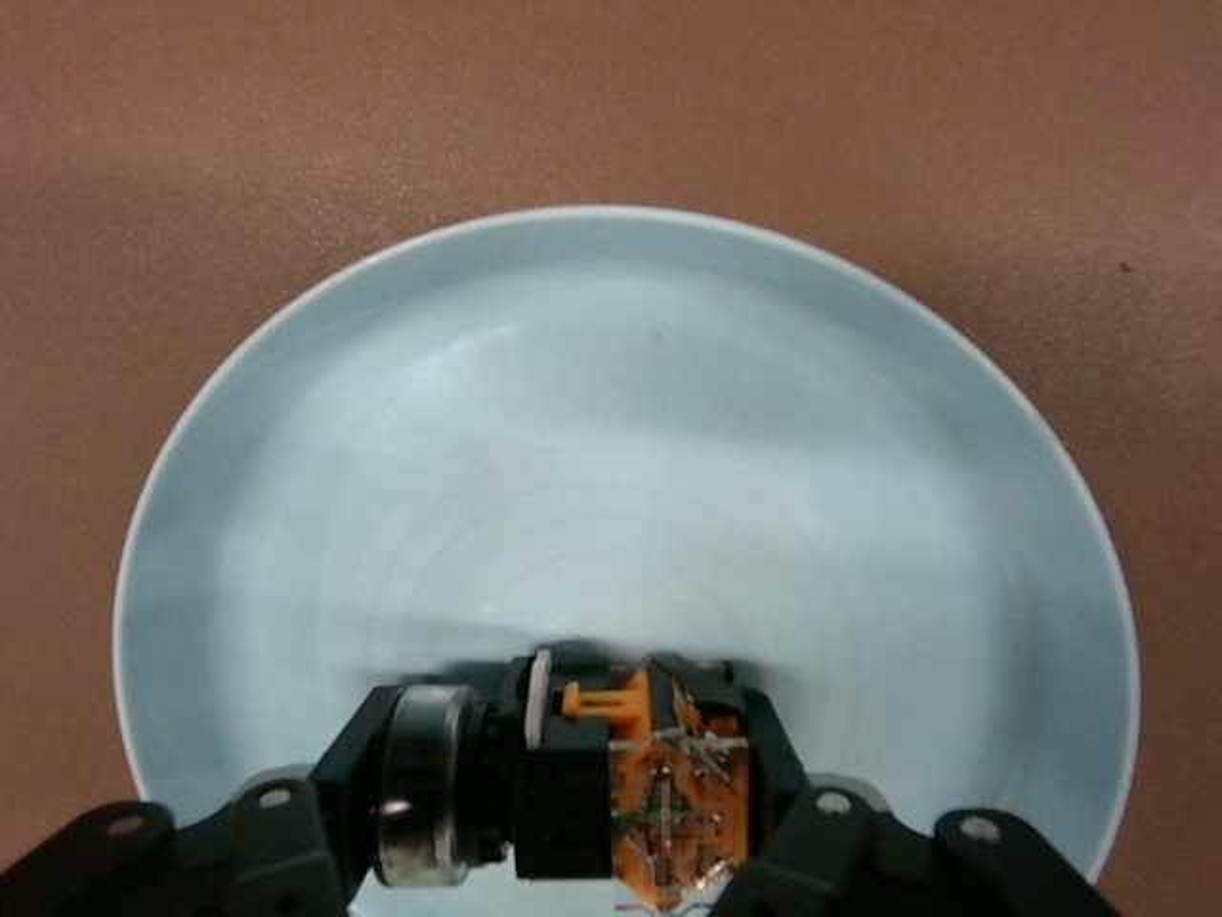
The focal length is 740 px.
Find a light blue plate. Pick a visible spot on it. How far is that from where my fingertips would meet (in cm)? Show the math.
Where the fingertips would meet: at (570, 746), depth ≈ 16.4 cm
Light blue plate: at (638, 430), depth ≈ 13.7 cm
Ahead = object depth − fingertip depth = 13.7 − 16.4 = -2.7 cm
Right of the fingertips ≈ 1.4 cm
Down from the fingertips ≈ -6.9 cm
Distance = √(ahead² + right² + down²) = √((-2.7)² + 1.4² + (-6.9)²) = 7.5 cm
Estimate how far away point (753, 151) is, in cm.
13.0
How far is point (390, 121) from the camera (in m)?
0.133
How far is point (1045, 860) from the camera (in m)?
0.098
